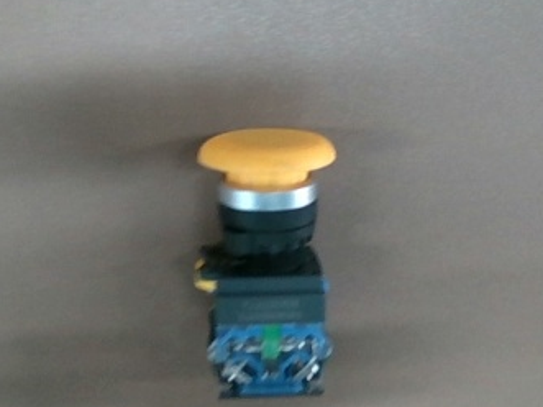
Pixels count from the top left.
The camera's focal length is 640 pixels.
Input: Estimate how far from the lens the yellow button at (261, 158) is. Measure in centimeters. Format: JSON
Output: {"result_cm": 18.2}
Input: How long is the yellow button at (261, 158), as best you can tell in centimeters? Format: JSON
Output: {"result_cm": 4.0}
